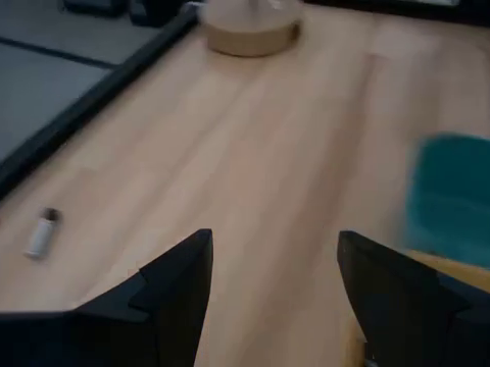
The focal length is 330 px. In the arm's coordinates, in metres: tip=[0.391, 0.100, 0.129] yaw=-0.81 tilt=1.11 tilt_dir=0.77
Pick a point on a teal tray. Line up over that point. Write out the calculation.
Teal tray: at (488, 202)
Where the gripper would land: (267, 359)
Offset right in the image ~ 0.174 m
Offset up in the image ~ 0.103 m
Image right, in the arm's axes = (cos(yaw), sin(yaw)) = (cos(-0.81), sin(-0.81)) = (0.689, -0.724)
Image up, in the arm's axes = (-sin(yaw), cos(yaw)) = (0.724, 0.689)
Move = offset right * image right + offset up * image up = 0.174 * (0.689, -0.724) + 0.103 * (0.724, 0.689) = (0.194, -0.055) m
Target = tip + move = (0.391, 0.100) + (0.194, -0.055) = (0.585, 0.045) m
Distance to move = sqrt(0.194**2 + (-0.055)**2) = 0.202 m
Lined up before the move (within 0.02 m)? 0.202 >= 0.02, so no
